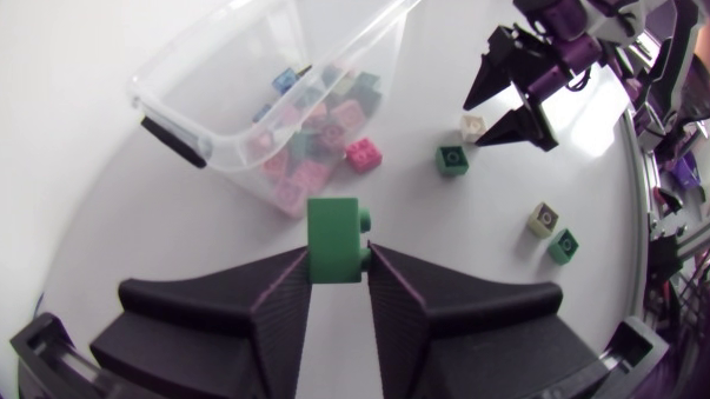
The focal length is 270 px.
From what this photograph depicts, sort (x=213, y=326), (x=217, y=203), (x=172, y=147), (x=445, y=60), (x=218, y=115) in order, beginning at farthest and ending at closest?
(x=445, y=60) > (x=217, y=203) > (x=218, y=115) > (x=172, y=147) > (x=213, y=326)

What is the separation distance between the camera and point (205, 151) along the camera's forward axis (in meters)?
0.13

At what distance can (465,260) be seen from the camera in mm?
267

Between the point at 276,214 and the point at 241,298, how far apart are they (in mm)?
256

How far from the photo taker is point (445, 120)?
34.8 cm

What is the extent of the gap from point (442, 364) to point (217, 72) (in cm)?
31.6

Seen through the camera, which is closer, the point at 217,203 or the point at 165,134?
the point at 165,134

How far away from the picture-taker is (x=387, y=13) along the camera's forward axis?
178 millimetres

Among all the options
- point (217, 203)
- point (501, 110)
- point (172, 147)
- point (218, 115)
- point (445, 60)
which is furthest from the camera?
point (445, 60)

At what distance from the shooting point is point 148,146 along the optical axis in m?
0.35

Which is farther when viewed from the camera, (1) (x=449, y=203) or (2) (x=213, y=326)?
(1) (x=449, y=203)

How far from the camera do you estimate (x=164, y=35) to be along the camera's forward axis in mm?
333

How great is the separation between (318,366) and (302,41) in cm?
42.0

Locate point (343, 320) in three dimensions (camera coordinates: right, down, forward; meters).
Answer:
(-0.010, 0.120, 0.245)

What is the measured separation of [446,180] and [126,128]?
1.831 feet

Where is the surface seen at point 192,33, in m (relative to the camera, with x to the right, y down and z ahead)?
(-0.163, -0.165, 0.193)

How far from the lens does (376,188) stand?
12.05 inches

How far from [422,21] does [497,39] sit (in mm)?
342

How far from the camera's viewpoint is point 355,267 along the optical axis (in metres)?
0.10

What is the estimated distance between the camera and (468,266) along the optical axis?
0.26m

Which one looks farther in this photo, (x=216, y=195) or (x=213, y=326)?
(x=216, y=195)

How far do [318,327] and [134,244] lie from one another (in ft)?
0.92

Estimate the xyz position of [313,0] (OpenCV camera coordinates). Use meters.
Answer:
(-0.053, -0.273, 0.290)
